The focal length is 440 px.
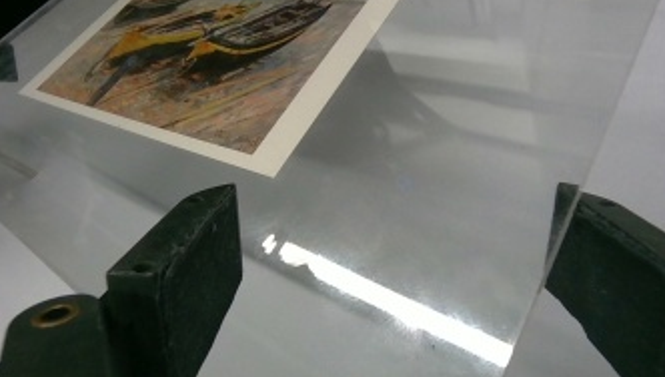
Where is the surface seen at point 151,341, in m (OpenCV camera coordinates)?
(-0.027, 0.023, 0.067)

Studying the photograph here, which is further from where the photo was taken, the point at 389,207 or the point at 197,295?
the point at 389,207

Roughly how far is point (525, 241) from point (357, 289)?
0.057 meters

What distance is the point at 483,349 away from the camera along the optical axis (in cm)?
12.7

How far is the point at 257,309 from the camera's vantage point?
0.166 m

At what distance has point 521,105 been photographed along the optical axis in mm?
171

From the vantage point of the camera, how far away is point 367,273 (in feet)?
0.492

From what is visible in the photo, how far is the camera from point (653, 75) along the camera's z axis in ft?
0.545

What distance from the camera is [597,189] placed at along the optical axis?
0.488ft

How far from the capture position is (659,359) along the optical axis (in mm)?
67

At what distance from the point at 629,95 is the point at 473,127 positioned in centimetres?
6.3

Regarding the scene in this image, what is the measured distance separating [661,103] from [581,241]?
0.372 ft

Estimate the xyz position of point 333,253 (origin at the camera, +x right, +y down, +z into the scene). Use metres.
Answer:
(0.001, 0.024, 0.163)

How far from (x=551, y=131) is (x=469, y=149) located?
0.101 ft

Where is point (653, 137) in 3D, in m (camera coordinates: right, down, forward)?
(0.118, -0.019, 0.152)

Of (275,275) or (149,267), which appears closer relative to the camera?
(149,267)

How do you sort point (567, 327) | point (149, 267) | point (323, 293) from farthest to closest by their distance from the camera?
point (323, 293) → point (567, 327) → point (149, 267)

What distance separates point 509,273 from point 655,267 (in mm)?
56

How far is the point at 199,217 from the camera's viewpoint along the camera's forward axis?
0.267 feet

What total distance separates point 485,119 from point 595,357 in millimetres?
94

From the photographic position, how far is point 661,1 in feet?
0.611

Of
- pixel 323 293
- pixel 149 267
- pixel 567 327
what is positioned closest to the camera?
pixel 149 267

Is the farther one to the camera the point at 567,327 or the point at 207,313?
the point at 567,327
